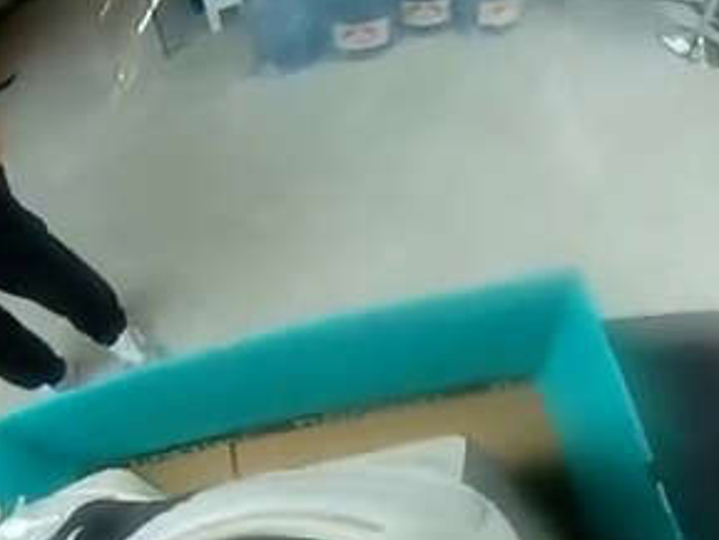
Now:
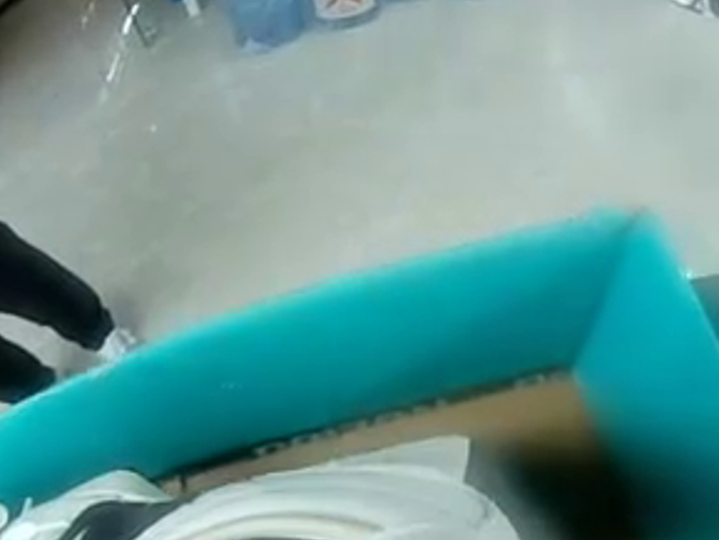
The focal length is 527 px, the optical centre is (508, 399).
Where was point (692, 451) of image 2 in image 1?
[602, 434]
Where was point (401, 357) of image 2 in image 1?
[415, 363]
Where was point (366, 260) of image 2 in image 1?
[367, 282]
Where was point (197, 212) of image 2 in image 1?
[212, 224]
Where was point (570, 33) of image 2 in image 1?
[570, 77]
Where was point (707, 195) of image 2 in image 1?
[686, 239]
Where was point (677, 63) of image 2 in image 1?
[669, 110]
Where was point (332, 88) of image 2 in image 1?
[344, 116]
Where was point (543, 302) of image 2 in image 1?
[511, 333]
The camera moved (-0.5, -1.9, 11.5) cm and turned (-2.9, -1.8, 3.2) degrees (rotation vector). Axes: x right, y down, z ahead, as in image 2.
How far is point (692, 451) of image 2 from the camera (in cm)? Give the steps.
In image 1: (602, 434)
Lens distortion: too large to triangulate
Depth ~ 19.7 cm
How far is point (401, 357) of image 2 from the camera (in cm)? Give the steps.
In image 1: (415, 363)
Lens distortion: small
Without the rotation = (415, 363) rotated by (2.9, 1.8, -3.2) degrees = (429, 341)
Shift in x = 429 - 401 = 28 px
Pixels from centre = 429 - 508 = -79 px
Depth = (focal length * move right - pixels from centre * move ahead) / shift = (527 * (-0.5) - (-79) * 11.5) / 28 = (-263.5 - (-908.5)) / 28 = 645 / 28 = 23.0 cm
